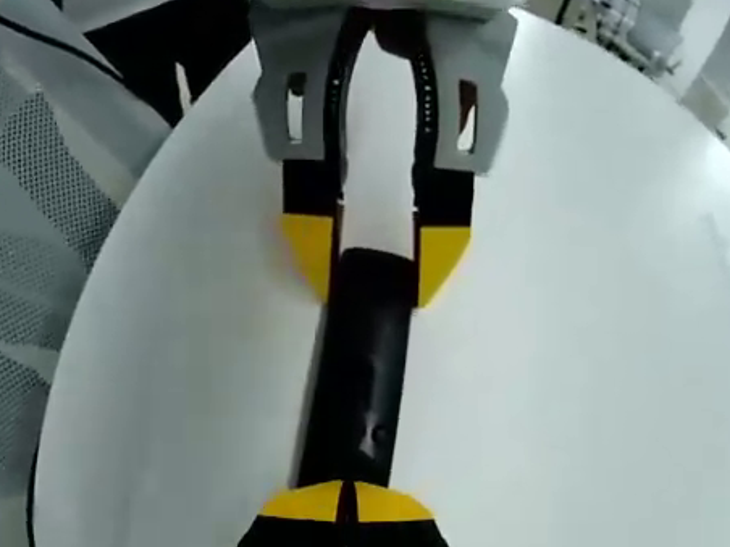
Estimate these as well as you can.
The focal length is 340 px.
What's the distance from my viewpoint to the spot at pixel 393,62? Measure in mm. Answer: 286 millimeters.
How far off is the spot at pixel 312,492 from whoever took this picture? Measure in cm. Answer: 8.6 centimeters.
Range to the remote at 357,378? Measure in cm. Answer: 14.2 centimeters.
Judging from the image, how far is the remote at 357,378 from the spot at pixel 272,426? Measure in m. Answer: 0.047 meters.
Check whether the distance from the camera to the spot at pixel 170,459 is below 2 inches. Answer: No.
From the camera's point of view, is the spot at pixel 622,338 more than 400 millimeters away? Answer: No.
